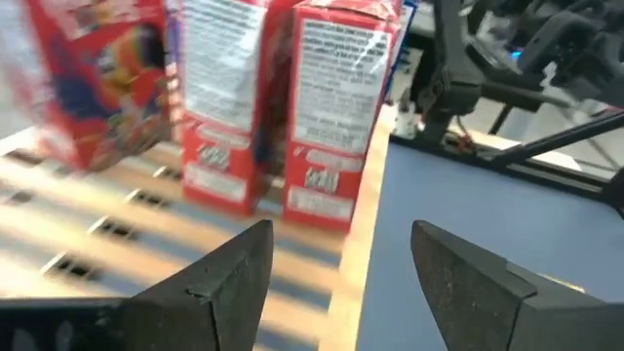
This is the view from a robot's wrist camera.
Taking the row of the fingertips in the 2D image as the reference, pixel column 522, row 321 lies below it.
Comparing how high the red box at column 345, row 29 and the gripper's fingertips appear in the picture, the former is higher.
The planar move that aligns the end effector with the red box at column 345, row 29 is 0 centimeters right and 7 centimeters up.
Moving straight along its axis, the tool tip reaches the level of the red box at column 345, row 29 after 4 centimeters.
